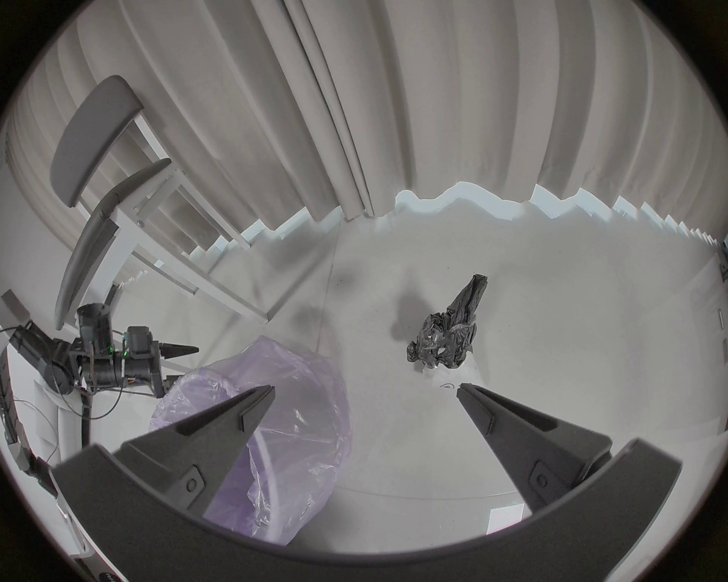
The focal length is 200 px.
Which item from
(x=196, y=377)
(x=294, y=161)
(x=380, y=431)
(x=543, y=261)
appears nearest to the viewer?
(x=196, y=377)

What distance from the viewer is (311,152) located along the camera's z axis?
1.505 ft

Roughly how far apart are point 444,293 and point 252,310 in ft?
1.48

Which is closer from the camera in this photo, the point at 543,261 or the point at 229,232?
the point at 543,261

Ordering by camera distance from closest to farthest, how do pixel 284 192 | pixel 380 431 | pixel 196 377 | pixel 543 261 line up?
pixel 196 377, pixel 380 431, pixel 543 261, pixel 284 192

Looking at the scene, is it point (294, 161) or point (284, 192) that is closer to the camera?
point (294, 161)

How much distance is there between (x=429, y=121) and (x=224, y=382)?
0.58m

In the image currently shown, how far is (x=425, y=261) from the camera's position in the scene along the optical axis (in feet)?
1.50

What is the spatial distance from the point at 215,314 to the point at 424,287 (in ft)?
2.17

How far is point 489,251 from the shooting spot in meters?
0.42

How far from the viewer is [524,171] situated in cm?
35.6

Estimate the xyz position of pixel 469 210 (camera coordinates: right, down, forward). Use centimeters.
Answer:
(31.1, -23.4, 50.3)

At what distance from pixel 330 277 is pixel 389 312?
0.19 metres

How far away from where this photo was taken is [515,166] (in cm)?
35.5

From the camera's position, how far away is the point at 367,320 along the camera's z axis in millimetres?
425

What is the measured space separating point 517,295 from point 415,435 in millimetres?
347

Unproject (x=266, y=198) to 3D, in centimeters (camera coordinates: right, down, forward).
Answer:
(-31.8, -30.6, 57.3)

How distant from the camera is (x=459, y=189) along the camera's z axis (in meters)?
0.56

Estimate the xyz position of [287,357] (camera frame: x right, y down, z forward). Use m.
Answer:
(-0.081, 0.071, 0.198)

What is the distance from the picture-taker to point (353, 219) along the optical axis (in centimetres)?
60.6

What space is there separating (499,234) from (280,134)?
60.4cm

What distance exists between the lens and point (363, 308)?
441 millimetres

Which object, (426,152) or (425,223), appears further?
(425,223)
